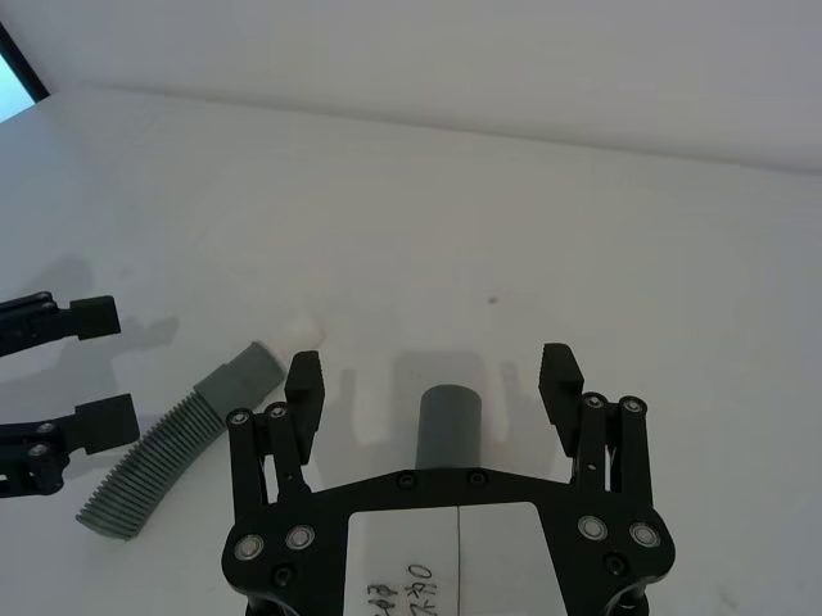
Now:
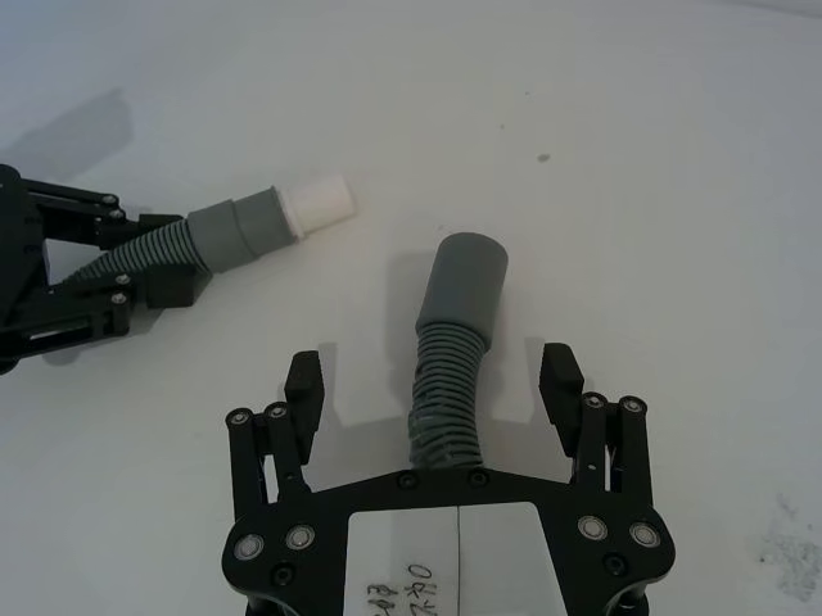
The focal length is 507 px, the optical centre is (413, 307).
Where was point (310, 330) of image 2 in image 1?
hidden
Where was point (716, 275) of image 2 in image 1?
hidden
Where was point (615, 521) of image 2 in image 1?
on the gripper
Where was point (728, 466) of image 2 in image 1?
hidden
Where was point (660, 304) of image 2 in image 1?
hidden
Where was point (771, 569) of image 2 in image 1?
out of view
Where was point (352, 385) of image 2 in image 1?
hidden
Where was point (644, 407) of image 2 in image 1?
on the gripper
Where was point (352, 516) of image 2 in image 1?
on the gripper
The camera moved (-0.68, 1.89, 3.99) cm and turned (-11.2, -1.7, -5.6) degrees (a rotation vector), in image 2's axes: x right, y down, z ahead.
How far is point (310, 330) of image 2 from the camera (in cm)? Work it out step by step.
In image 1: hidden, so can't triangulate
Depth ~ 18.1 cm
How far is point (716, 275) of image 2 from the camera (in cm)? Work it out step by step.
In image 1: hidden, so can't triangulate
Depth ~ 17.4 cm
